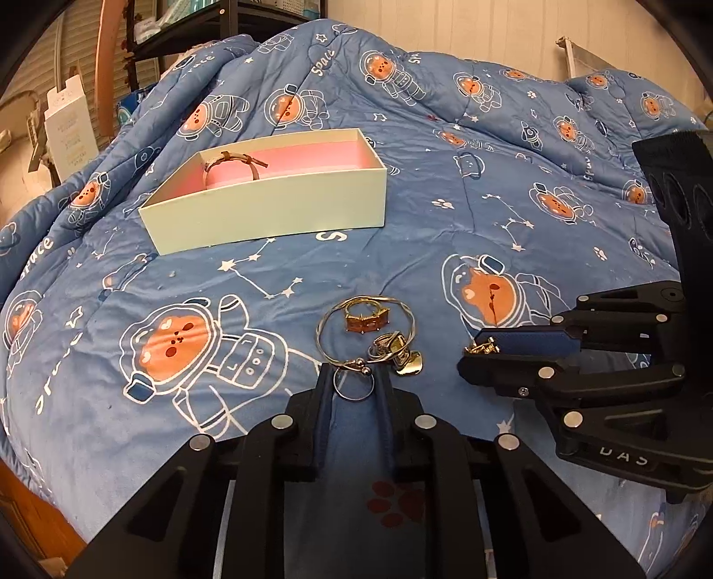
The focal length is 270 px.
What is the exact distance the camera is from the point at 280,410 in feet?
0.350

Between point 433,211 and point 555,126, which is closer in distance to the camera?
point 433,211

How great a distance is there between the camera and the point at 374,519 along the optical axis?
0.073 meters

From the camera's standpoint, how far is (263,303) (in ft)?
0.494

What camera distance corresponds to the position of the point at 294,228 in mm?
200

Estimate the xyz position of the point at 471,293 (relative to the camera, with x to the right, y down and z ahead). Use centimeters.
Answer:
(7.4, -0.4, 16.4)

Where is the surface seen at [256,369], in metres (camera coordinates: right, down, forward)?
(-0.047, 0.033, 0.121)

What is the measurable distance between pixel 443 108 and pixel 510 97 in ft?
0.535

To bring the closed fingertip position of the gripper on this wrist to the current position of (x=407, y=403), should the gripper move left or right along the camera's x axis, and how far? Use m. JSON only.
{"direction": "right", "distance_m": 0.019}

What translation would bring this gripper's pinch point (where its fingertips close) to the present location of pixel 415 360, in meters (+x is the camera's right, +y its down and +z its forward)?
(0.030, -0.006, -0.002)

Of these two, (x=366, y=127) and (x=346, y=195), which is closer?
(x=346, y=195)

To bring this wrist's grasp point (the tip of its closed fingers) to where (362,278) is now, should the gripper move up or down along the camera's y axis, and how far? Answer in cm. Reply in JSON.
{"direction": "up", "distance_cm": 4.8}

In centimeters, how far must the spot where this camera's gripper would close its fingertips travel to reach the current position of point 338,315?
3.3

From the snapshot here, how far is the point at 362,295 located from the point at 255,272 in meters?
0.071

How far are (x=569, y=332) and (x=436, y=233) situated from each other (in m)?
0.132

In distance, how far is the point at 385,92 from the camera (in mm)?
389

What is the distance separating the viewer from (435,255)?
187 mm

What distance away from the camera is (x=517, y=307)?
0.158 meters

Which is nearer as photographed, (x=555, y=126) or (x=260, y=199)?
(x=260, y=199)

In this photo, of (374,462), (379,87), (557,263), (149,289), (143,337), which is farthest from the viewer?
(379,87)

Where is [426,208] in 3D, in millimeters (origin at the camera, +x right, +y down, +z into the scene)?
(65, -85, 236)

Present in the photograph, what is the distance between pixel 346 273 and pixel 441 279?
61 mm

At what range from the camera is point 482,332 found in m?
0.137

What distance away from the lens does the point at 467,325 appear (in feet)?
0.479

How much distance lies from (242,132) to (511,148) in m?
0.495

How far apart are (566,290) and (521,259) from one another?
0.047 metres

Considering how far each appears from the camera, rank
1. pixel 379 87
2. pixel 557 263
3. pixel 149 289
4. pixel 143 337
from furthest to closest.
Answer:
pixel 379 87 > pixel 557 263 > pixel 149 289 > pixel 143 337
